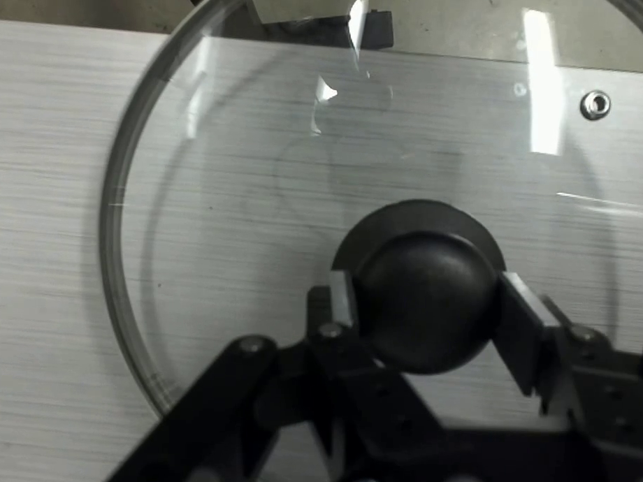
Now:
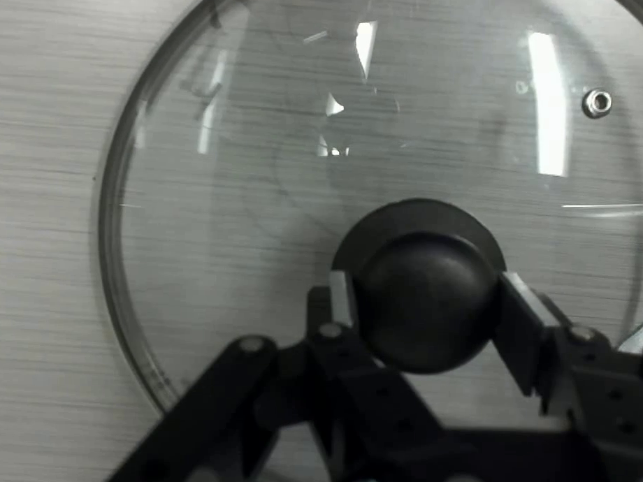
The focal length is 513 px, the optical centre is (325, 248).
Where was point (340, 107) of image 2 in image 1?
hidden
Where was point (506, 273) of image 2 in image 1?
on the gripper
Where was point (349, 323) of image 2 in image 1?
on the gripper
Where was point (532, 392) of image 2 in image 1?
on the gripper
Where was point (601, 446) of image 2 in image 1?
on the gripper
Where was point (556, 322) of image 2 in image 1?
on the gripper
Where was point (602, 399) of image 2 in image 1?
on the gripper
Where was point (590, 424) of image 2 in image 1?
on the gripper
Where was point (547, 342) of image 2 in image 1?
on the gripper
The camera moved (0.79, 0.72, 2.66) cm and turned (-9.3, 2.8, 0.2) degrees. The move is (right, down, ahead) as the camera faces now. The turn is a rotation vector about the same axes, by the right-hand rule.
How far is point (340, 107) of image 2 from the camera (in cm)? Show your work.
Same point in image 1: hidden, so can't triangulate
Depth by eye ≈ 20.3 cm
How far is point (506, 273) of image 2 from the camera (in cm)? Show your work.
Same point in image 1: it moves with the camera, so can't triangulate
Depth by eye ≈ 16.3 cm
